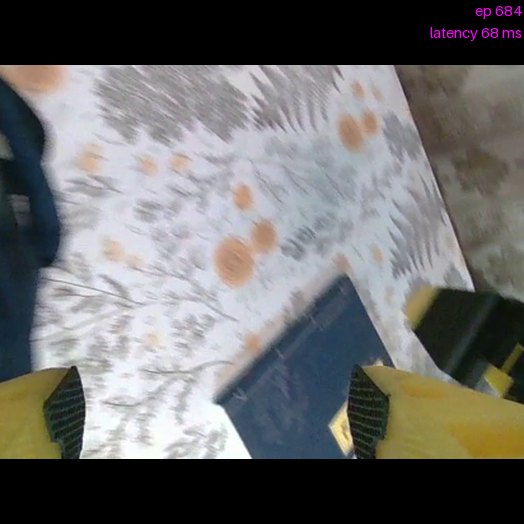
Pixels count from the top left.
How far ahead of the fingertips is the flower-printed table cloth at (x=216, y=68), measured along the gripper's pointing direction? about 36.7 centimetres
